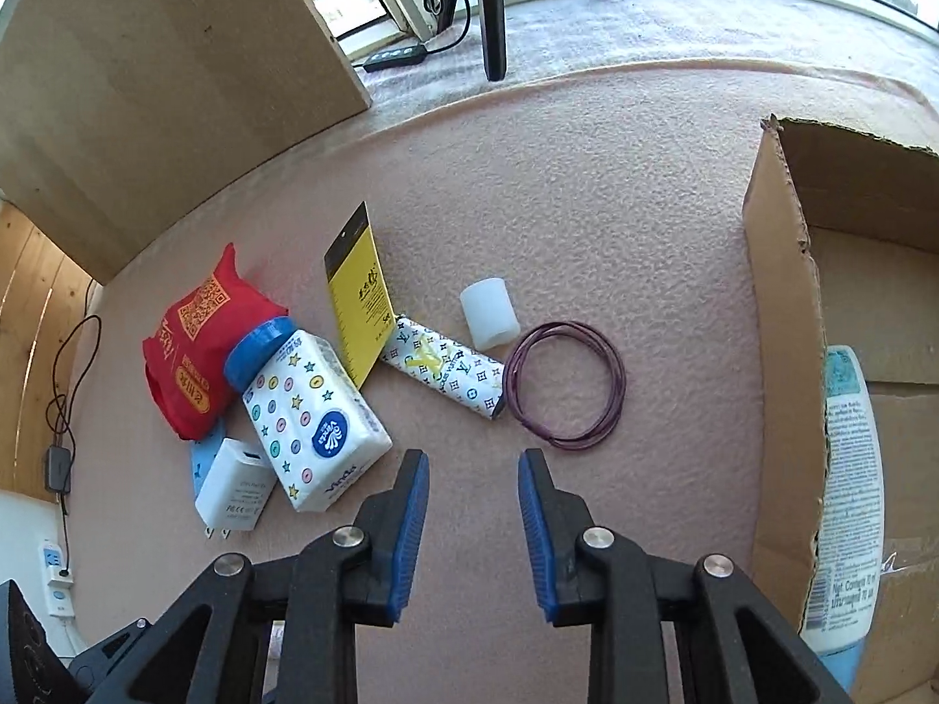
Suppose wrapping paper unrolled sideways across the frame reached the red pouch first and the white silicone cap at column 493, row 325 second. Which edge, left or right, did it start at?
left

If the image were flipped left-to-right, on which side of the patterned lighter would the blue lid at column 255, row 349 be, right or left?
right

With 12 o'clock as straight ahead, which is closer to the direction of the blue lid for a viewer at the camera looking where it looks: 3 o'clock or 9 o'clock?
9 o'clock

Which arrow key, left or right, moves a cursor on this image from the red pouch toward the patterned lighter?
right

